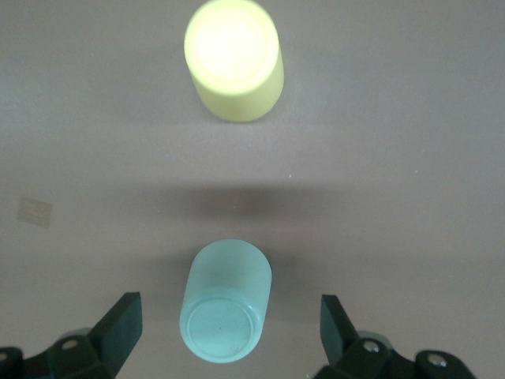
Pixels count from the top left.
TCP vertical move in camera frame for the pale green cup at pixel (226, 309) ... down
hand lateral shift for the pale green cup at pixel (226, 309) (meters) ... left 0.007
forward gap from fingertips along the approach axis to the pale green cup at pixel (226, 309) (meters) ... 0.035
